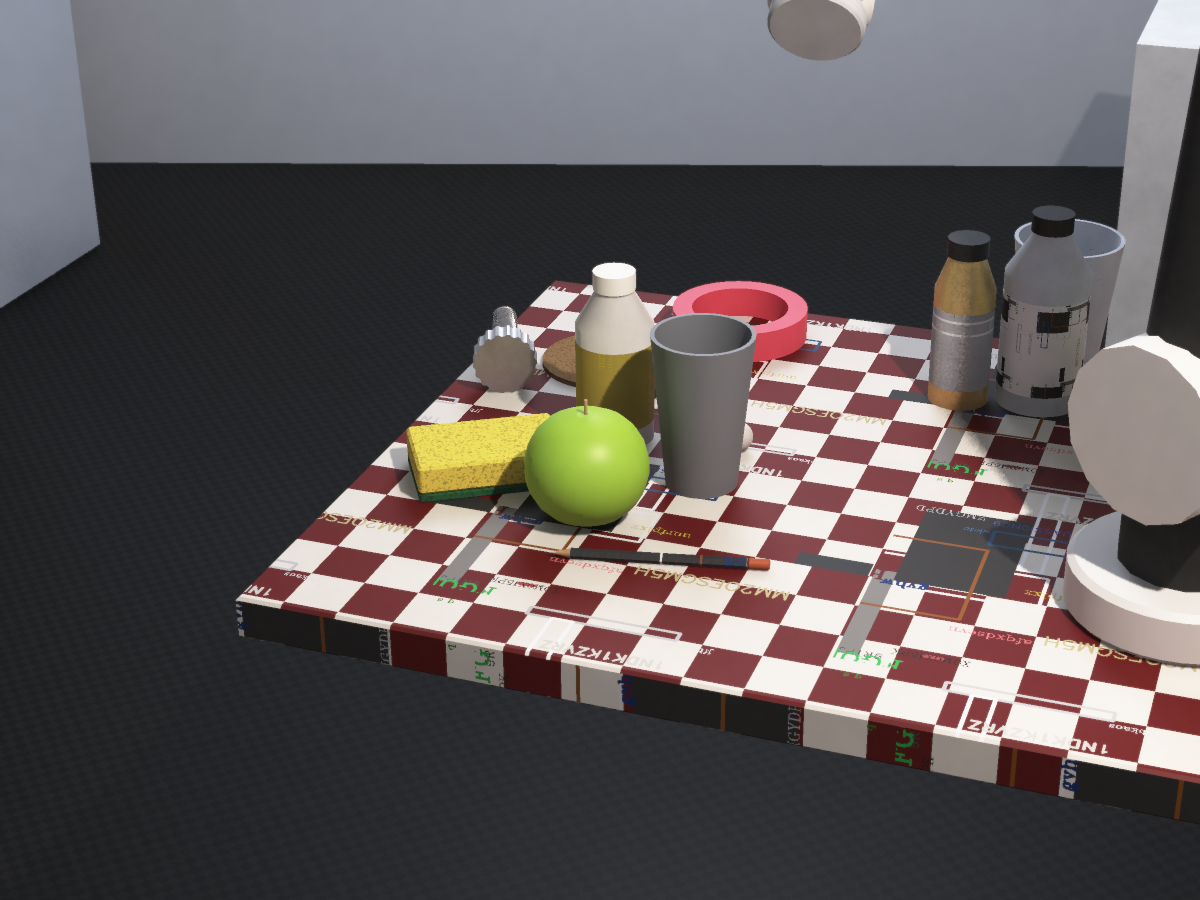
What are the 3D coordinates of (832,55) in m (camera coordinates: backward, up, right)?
(-1.389, 0.257, 0.151)

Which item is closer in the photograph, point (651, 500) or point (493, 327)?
point (651, 500)

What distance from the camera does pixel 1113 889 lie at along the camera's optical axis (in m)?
2.145

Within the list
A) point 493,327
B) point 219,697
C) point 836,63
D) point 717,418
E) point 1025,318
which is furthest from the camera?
point 836,63

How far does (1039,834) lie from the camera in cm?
222.6

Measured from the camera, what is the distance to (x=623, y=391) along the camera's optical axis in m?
1.494

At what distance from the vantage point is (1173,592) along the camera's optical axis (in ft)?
4.153

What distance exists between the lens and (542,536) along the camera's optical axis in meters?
1.406

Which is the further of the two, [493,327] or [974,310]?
[493,327]

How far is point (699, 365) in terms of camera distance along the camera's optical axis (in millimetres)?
1395

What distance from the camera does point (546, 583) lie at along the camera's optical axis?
53.23 inches

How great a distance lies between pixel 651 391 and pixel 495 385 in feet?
0.476

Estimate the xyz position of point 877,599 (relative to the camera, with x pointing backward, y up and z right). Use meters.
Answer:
(-1.330, -0.093, 0.173)

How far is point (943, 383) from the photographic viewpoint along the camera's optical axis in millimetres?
1564

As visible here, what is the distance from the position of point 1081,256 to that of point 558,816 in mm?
986

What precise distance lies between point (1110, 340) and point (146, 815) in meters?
1.490

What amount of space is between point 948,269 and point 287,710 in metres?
1.178
